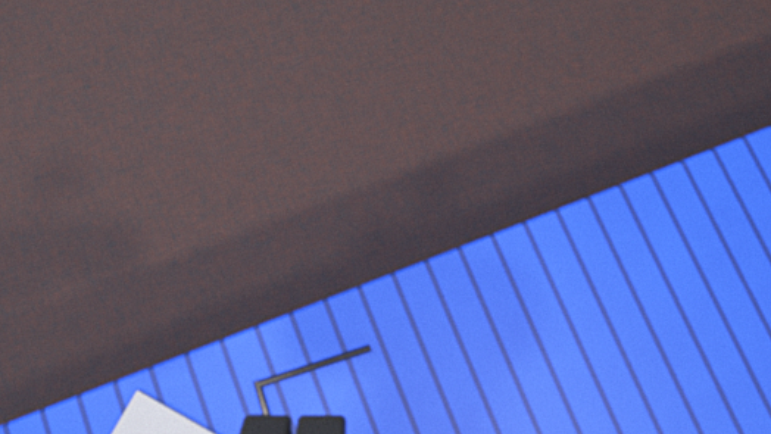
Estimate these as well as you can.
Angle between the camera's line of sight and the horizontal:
76°
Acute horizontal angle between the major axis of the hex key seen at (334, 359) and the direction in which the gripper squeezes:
18°
